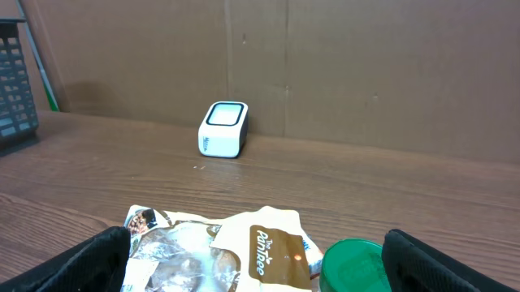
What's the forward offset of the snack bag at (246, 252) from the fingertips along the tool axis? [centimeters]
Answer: Approximately 13.2 centimeters.
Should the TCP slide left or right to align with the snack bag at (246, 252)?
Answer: From what I can see, left.
